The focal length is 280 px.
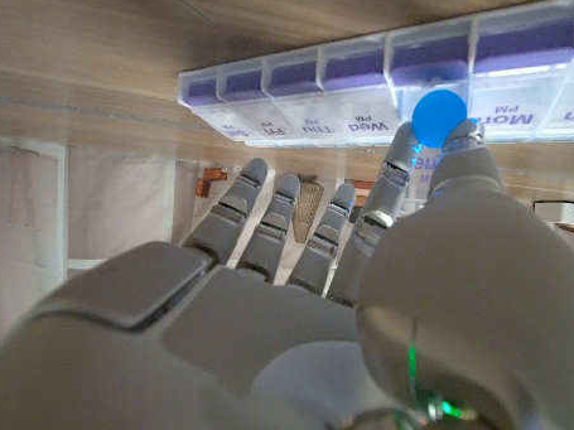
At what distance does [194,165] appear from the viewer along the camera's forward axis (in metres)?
0.570

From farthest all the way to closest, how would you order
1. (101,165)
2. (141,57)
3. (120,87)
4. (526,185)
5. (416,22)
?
(101,165)
(526,185)
(120,87)
(141,57)
(416,22)

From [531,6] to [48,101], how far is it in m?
0.355

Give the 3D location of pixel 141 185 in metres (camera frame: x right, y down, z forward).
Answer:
(-0.269, -0.050, 0.569)

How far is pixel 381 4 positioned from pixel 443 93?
0.130 feet

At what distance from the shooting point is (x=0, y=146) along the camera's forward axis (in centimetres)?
54.7

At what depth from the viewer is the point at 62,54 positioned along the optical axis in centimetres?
18.2

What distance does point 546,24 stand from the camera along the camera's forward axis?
0.285 feet

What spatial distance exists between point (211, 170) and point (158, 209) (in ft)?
0.402

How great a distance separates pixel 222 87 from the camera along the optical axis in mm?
164

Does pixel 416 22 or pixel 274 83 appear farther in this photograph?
pixel 274 83

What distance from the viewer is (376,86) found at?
12.4cm

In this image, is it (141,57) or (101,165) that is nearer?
(141,57)

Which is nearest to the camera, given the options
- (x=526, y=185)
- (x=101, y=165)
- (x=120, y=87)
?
(x=120, y=87)

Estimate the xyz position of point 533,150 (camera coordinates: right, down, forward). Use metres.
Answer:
(0.233, -0.056, 0.241)

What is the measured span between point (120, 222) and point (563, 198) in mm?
916

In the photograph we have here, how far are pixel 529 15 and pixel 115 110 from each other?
0.311 meters

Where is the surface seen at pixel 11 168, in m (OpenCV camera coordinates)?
(-0.471, -0.074, 0.550)

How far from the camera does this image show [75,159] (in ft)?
1.830

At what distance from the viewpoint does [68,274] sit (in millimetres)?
577

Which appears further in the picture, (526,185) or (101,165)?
(101,165)

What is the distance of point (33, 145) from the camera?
54.7 centimetres
